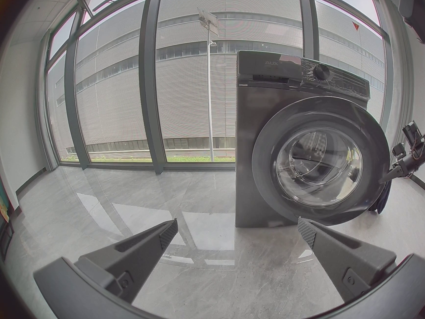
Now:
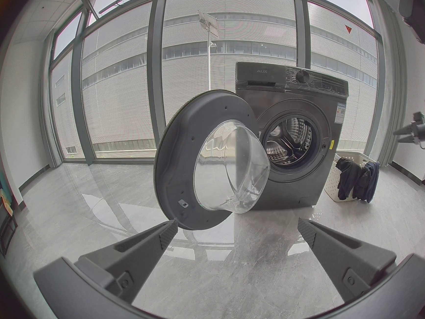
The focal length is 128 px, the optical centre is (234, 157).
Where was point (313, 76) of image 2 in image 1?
[333, 72]
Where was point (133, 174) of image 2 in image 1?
[127, 181]
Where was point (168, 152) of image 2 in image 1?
moved
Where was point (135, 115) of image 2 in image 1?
[128, 118]
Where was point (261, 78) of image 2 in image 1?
[270, 72]
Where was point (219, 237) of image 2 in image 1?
[218, 260]
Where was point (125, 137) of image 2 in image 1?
[119, 141]
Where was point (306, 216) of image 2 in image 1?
hidden
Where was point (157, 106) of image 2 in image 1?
[150, 108]
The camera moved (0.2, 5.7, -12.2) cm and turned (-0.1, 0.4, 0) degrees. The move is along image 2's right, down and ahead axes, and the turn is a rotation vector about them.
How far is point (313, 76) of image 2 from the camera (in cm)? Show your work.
Same point in image 1: (333, 72)
Lens distortion: too large to triangulate
Depth ≈ 46.4 cm
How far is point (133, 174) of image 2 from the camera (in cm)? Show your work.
Same point in image 1: (127, 181)
Lens distortion: too large to triangulate
Depth ≈ 118.2 cm
